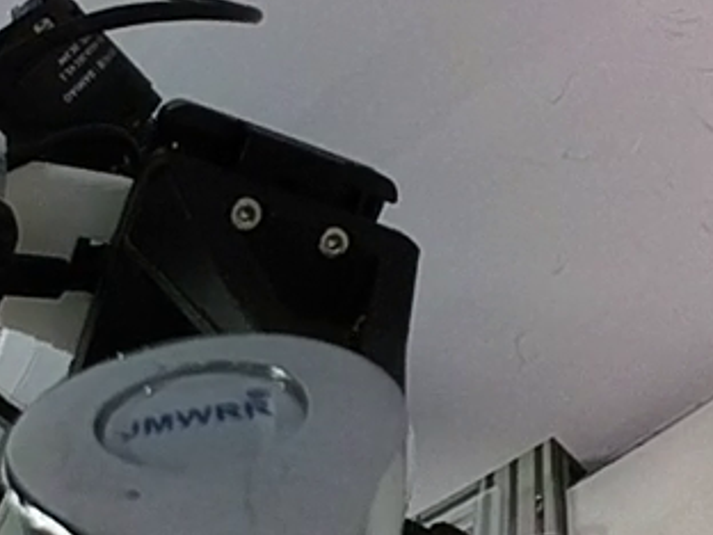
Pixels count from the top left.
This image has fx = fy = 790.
The spot at pixel (682, 467) closer than 40 cm to the lens?
nope
I wonder if the spot at pixel (245, 236) is further away from the camera than the spot at pixel (611, 453).
nope
how far the spot at pixel (373, 90) from the spot at pixel (611, 453)
Report lengths in cm.
37.8 cm
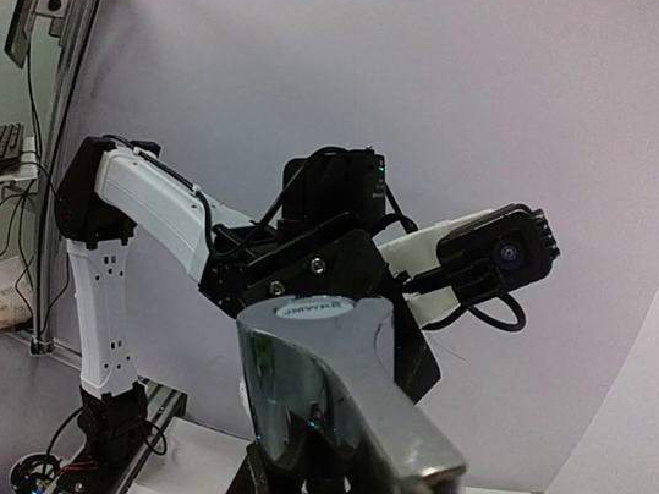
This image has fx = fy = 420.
The spot at pixel (528, 88) closer than 40 cm to the lens?
nope
I wonder if the spot at pixel (164, 345) is further away from the camera than the spot at pixel (274, 267).
yep
how far the spot at pixel (274, 267) from the spot at pixel (528, 88)
Report lengths in cm.
51.3 cm
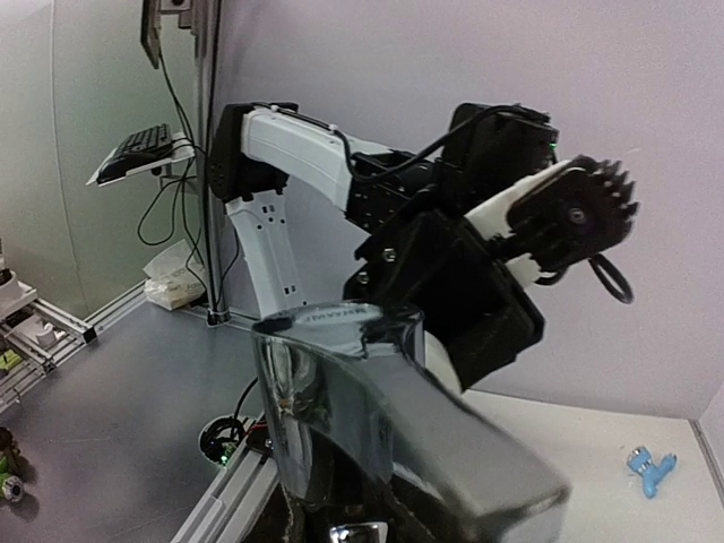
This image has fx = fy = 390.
The spot at pixel (60, 328) closer than 50 cm to the lens?
nope
how far the spot at pixel (520, 170) from the spot at pixel (68, 526)
Report lengths in cm.
61.7 cm
